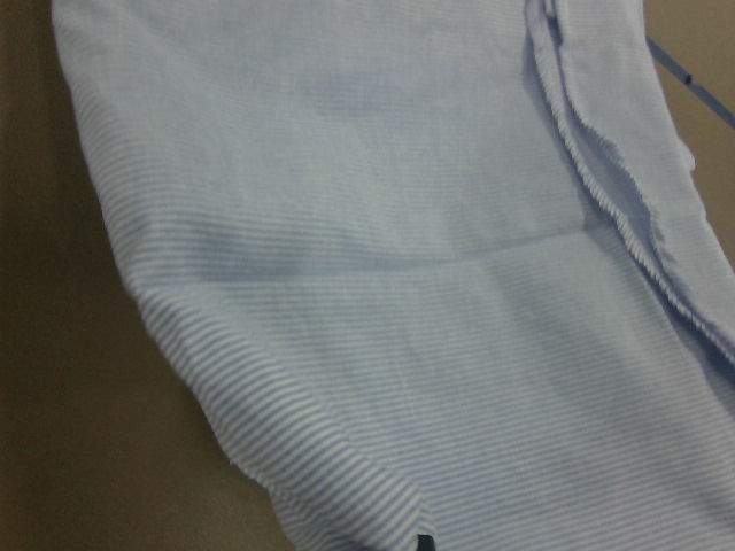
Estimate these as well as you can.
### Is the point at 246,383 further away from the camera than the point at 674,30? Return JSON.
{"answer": false}

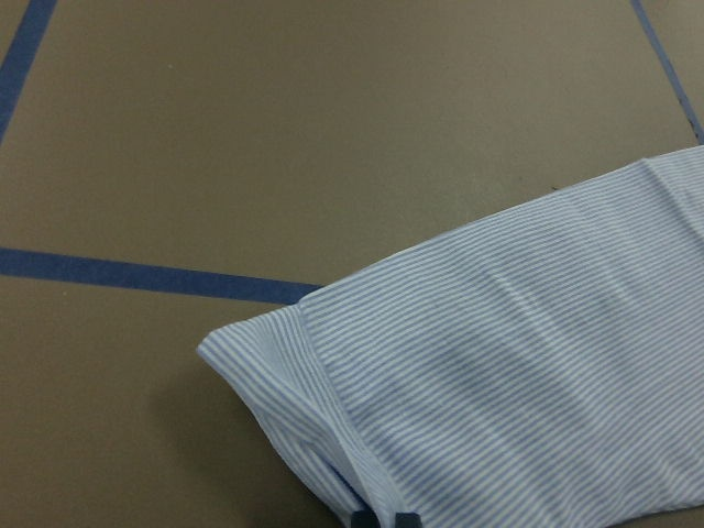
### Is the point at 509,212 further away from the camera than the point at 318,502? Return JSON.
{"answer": true}

